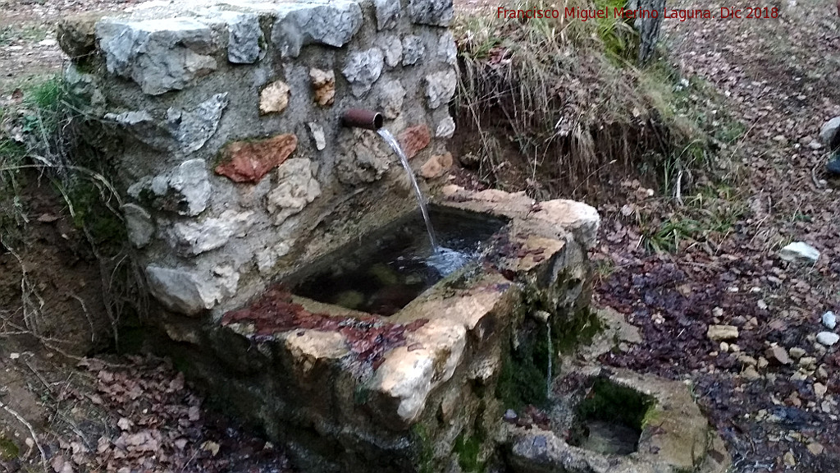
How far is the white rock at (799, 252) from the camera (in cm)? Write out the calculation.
Edge pixels: (779, 250), (820, 253)
Real size: about 22.8 cm
Size in pixels = sqrt((820 - 779)^2 + (253 - 250)^2) = 41 px
Focal length: about 650 px
Depth = focal length * real size / size in pixels = 650 * 22.8 / 41 = 361.5 cm
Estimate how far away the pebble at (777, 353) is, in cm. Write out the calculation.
Edge pixels: (765, 350), (792, 361)
Real size: about 13.1 cm
Size in pixels = sqrt((792 - 765)^2 + (361 - 350)^2) = 29 px
Depth = focal length * real size / size in pixels = 650 * 13.1 / 29 = 293.6 cm
